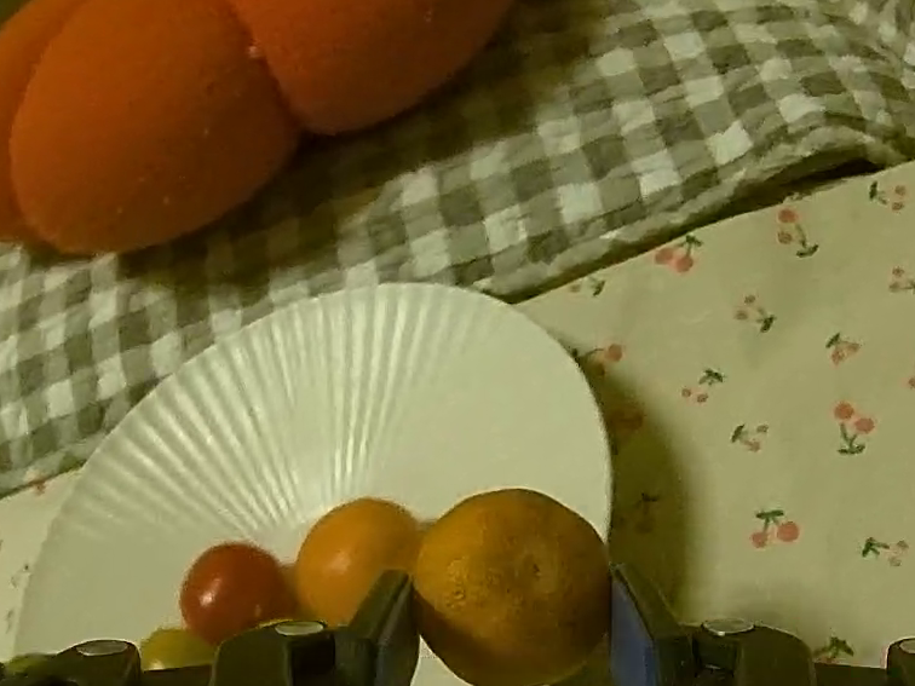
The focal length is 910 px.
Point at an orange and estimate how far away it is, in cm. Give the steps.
Location: (514, 592)
Opposite edges: (416, 594), (609, 585)
Size in pixels = √((609 − 416)² + (594 − 585)²) = 193 px
Actual size ≈ 2.8 cm
Distance from the camera = focal length × actual size / size in pixels = 910 × 2.8 / 193 = 13.2 cm
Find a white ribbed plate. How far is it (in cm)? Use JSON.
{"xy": [421, 395], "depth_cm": 30.0}
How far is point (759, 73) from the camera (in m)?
0.34
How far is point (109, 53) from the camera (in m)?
0.32
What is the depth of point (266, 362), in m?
0.33
